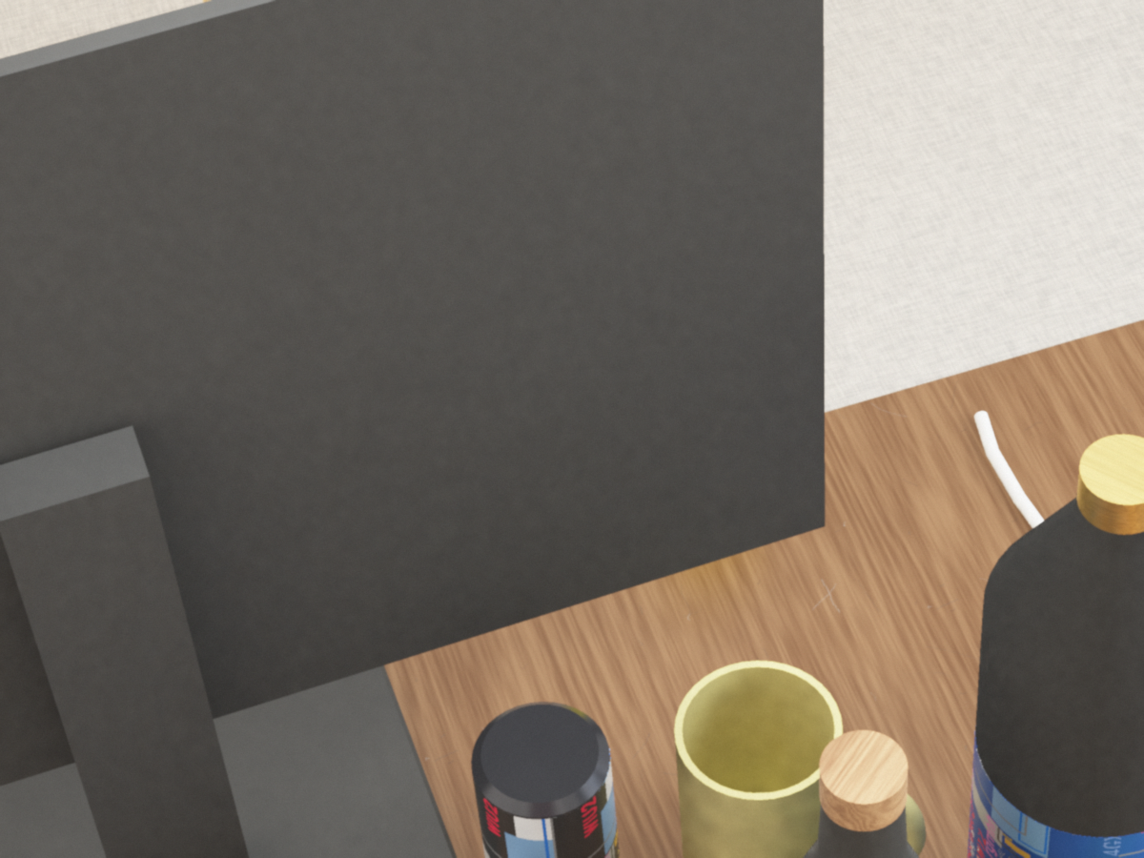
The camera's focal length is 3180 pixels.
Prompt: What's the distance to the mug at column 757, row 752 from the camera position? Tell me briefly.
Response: 4.3 ft.

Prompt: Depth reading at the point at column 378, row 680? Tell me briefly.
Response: The depth is 4.5 ft.

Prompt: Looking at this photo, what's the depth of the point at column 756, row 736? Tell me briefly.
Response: Roughly 4.3 ft from the viewpoint.

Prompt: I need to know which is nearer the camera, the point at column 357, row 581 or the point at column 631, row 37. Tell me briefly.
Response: I'd say the point at column 631, row 37.

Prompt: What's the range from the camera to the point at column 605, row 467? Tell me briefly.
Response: Somewhere near 4.1 ft.

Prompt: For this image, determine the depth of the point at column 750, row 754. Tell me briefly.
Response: 4.3 ft.

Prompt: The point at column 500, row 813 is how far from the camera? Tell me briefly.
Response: I'd say 3.9 ft.

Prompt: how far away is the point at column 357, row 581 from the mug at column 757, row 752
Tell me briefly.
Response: approx 0.6 ft

